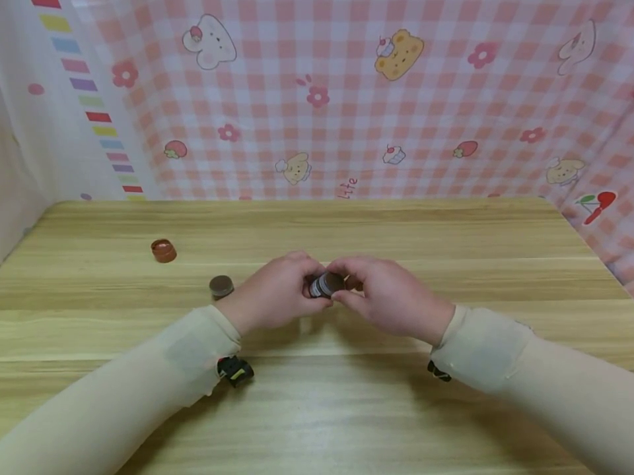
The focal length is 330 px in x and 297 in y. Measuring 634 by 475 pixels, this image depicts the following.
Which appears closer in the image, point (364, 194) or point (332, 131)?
point (332, 131)

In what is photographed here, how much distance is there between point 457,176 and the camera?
63.5 centimetres

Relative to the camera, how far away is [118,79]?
0.414m

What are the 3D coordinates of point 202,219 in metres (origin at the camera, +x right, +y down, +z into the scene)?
(-0.222, -0.040, 0.636)

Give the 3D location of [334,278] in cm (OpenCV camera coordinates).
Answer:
(2.2, 5.8, 41.8)

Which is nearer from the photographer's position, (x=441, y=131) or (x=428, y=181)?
(x=441, y=131)

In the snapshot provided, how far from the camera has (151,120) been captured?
506 mm

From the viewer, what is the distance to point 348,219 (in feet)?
2.095

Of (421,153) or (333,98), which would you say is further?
(421,153)

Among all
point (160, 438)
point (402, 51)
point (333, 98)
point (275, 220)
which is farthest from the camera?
point (275, 220)

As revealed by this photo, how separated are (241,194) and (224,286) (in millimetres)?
250

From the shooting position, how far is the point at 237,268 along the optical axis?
1.805 ft

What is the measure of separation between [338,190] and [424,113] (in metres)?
0.216

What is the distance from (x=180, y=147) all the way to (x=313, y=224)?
0.915 ft

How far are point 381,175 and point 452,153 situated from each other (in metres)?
0.130

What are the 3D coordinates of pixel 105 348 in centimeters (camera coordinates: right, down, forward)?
(-28.4, 16.6, 44.1)

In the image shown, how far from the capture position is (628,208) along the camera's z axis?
0.511 m

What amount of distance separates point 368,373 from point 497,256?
1.063 feet

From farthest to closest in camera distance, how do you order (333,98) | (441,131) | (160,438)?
1. (441,131)
2. (333,98)
3. (160,438)

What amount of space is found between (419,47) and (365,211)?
31.0cm

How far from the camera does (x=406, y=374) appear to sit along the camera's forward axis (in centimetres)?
42.3

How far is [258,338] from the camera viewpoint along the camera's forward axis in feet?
1.511

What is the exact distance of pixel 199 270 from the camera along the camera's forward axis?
1.780ft
